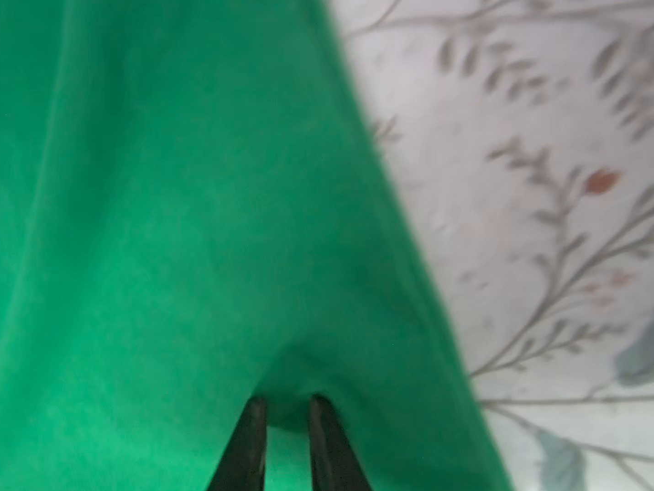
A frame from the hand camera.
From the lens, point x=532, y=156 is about 7.8cm away.
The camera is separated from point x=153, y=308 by 8.9cm.
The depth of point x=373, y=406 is 9.1cm.
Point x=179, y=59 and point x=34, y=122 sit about 4.6cm from each other.
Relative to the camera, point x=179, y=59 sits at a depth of 7.4cm.
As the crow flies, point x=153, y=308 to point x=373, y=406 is 7.1cm.
